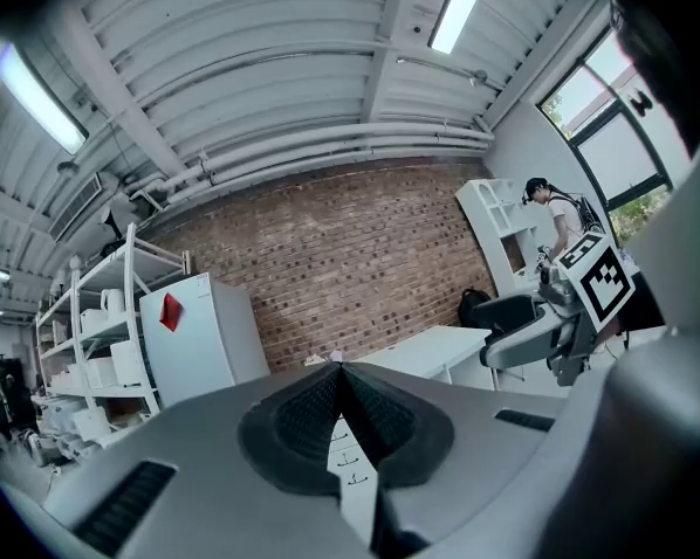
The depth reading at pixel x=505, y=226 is 1.48 meters.
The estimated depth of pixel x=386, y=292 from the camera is 1.48 meters.
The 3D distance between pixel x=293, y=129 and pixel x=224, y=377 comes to 2.08 meters.
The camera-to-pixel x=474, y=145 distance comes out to 1.76 meters.
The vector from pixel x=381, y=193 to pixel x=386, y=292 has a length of 0.99 meters.
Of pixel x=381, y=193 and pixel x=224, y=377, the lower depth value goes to pixel x=224, y=377.
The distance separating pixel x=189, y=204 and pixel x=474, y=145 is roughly 3.50 meters.
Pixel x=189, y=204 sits 1.32 meters from the camera.
